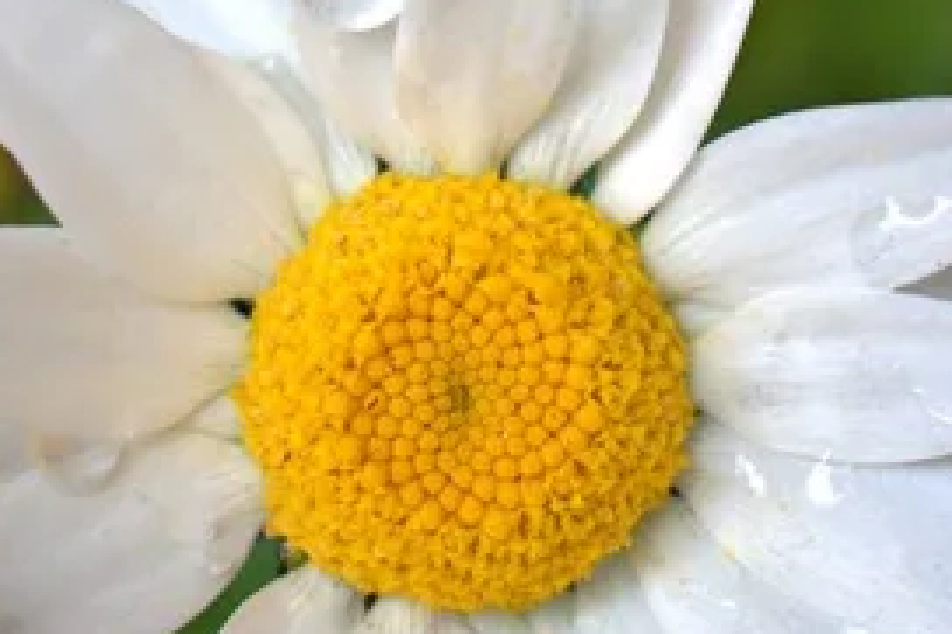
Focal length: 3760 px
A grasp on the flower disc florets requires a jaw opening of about 1.0 centimetres.
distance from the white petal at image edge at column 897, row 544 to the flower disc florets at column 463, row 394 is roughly 1.1 centimetres
